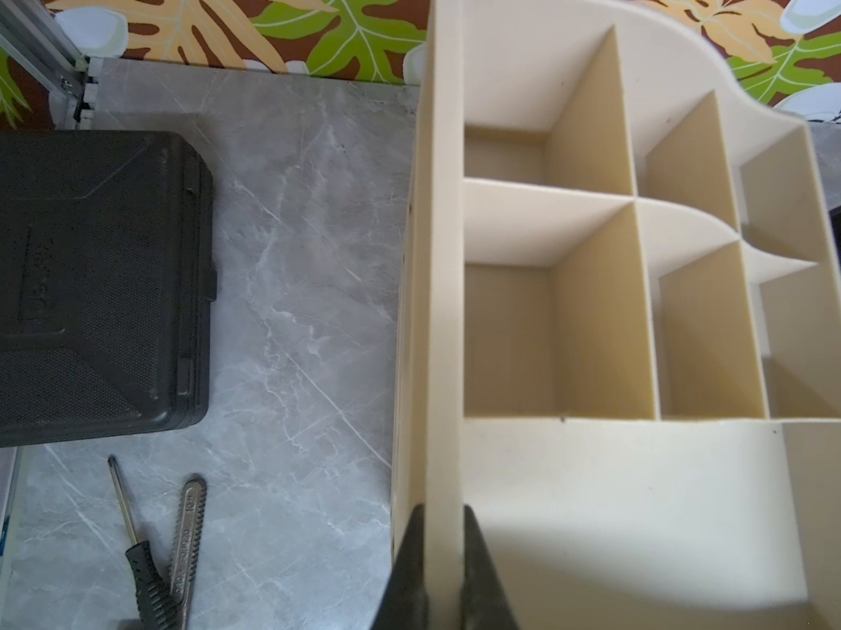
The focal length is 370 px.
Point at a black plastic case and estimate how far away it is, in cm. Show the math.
Pixel: (74, 277)
Opposite edges: (68, 131), (68, 439)
Apparent span = 439 - 131 = 308 px
Actual span ≈ 22.6 cm
Distance = focal length * actual span / apparent span = 370 * 22.6 / 308 = 27.1 cm
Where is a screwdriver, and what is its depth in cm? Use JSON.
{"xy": [157, 609], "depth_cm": 27.6}
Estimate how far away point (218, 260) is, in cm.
35.3
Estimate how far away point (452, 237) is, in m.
0.09
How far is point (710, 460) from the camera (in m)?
0.15
